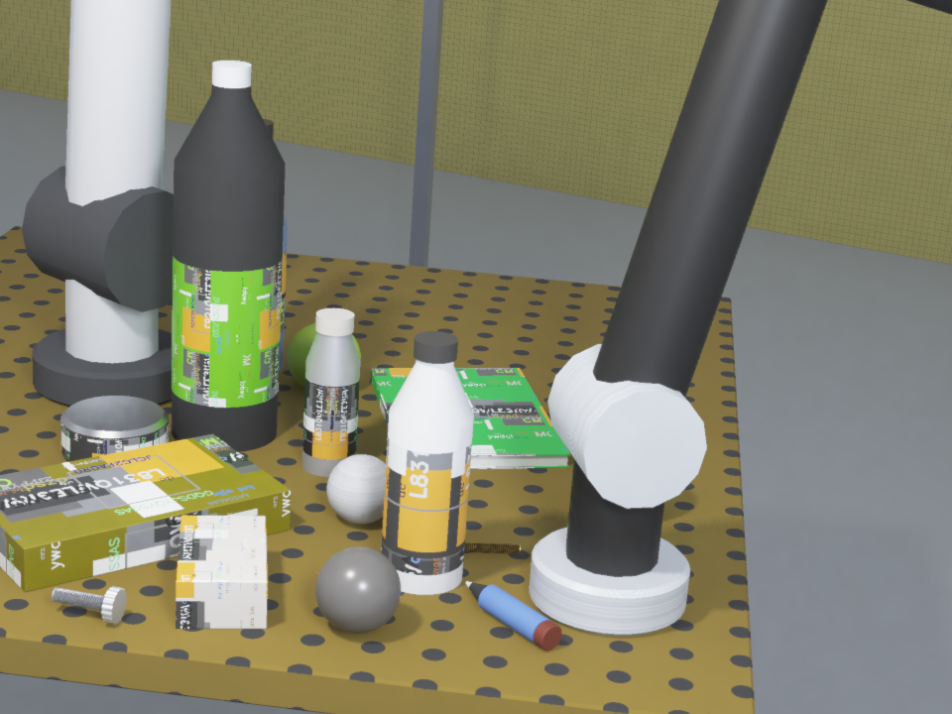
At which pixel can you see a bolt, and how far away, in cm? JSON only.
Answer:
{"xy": [492, 548], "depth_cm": 128.4}

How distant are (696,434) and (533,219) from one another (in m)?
3.507

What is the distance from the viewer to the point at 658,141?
4757 millimetres

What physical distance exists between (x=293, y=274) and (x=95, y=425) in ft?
1.814

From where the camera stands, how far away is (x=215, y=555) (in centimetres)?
118.1

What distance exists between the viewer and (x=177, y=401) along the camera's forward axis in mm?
1439

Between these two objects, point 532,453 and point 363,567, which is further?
point 532,453

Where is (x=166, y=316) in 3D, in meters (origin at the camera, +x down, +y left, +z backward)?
(-0.040, 0.308, -1.743)

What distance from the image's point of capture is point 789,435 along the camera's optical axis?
330.2 centimetres

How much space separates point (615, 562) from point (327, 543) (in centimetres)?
22.7

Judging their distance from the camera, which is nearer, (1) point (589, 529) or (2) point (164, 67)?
(1) point (589, 529)

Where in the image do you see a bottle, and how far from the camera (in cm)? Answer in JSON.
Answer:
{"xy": [330, 393], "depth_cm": 137.9}

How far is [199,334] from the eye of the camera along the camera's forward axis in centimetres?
140.3

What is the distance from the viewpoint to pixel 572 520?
1203 millimetres

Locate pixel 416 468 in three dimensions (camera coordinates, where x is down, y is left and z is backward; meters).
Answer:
(0.076, 0.041, -1.194)

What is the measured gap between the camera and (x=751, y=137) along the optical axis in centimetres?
110.3

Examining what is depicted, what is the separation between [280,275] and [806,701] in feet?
4.130

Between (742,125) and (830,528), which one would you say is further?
(830,528)

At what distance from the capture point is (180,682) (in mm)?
1130
